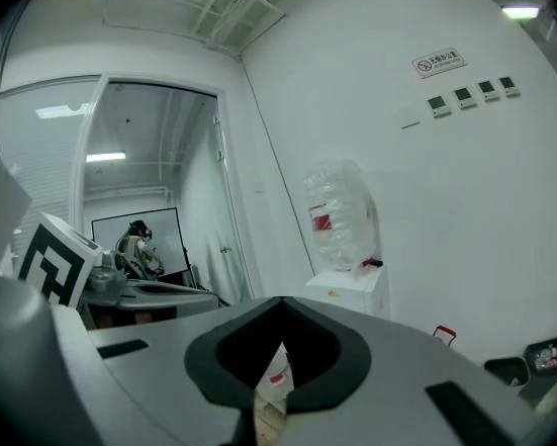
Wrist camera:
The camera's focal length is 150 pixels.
1. From the spot at (250, 248), how far is the spot at (365, 242) (centimetres)? Answer in JSON.
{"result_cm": 72.9}
2. Depth estimate for the spot at (423, 180), please. Use centimetres. Answer in JSON.
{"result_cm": 47.5}
3. Can you measure the spot at (391, 97) to the spot at (423, 180) (centimetres)? Answer in JSON.
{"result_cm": 41.6}
4. How far away from the viewer does the spot at (365, 242) sit (centimetres)? Answer in JSON.
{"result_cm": 54.2}
